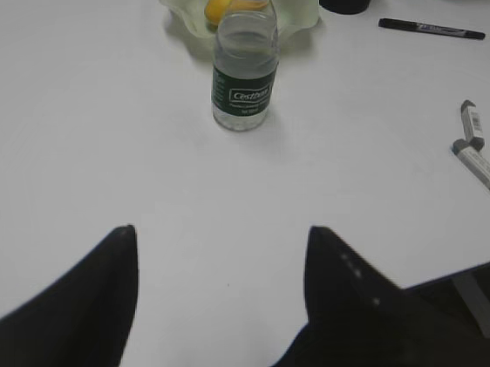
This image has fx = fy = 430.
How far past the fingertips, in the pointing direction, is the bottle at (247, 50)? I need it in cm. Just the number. 28.0
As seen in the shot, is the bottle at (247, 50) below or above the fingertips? above
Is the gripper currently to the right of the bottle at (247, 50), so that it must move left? no
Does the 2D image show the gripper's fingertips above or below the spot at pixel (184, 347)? above
